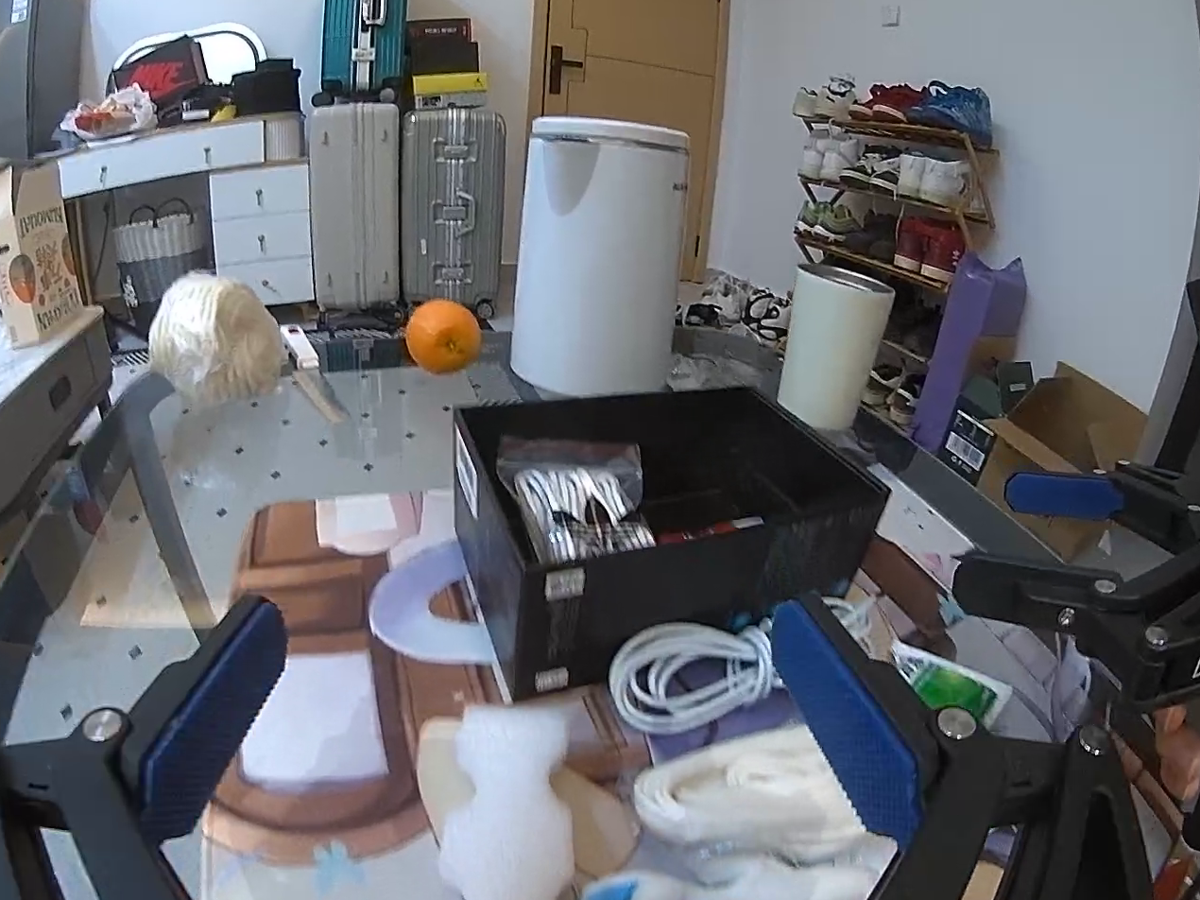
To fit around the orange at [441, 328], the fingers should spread 6.2 cm.
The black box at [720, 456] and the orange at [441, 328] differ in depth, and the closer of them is the black box.
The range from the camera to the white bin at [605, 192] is 40.5 cm.
